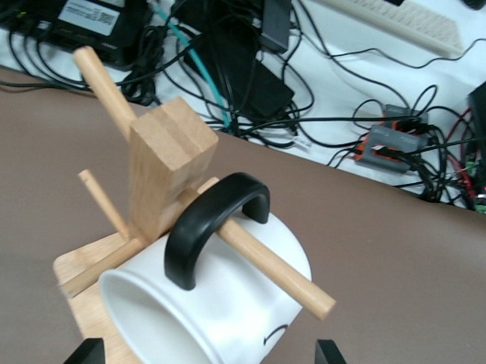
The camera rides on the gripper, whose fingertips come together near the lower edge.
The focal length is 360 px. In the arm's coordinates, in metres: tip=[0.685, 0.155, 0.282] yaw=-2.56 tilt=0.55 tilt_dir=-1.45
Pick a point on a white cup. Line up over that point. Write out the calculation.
White cup: at (202, 339)
Where the gripper would land: (210, 359)
Error right in the picture: about -0.007 m
Error up in the picture: about 0.008 m
Picture right, in the arm's axes = (cos(yaw), sin(yaw)) = (cos(-2.56), sin(-2.56)) = (-0.836, -0.549)
Picture up, in the arm's axes = (-sin(yaw), cos(yaw)) = (0.549, -0.836)
Move = error right * picture right + error up * picture up = -0.007 * (-0.836, -0.549) + 0.008 * (0.549, -0.836) = (0.010, -0.003) m
Goal = tip + move = (0.685, 0.155) + (0.010, -0.003) = (0.695, 0.152) m
Distance to move = sqrt(0.010^2 + (-0.003)^2) = 0.010 m
Lined up before the move (within 0.02 m)? 0.010 < 0.02, so yes
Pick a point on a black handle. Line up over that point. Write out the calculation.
Black handle: at (239, 190)
Where the gripper would land: (210, 359)
Error right in the picture: about 0.005 m
Error up in the picture: about 0.067 m
Picture right, in the arm's axes = (cos(yaw), sin(yaw)) = (cos(-2.56), sin(-2.56)) = (-0.836, -0.549)
Picture up, in the arm's axes = (-sin(yaw), cos(yaw)) = (0.549, -0.836)
Move = error right * picture right + error up * picture up = 0.005 * (-0.836, -0.549) + 0.067 * (0.549, -0.836) = (0.033, -0.059) m
Goal = tip + move = (0.685, 0.155) + (0.033, -0.059) = (0.718, 0.096) m
Distance to move = sqrt(0.033^2 + (-0.059)^2) = 0.068 m
Lined up before the move (within 0.02 m)? 0.068 >= 0.02, so no
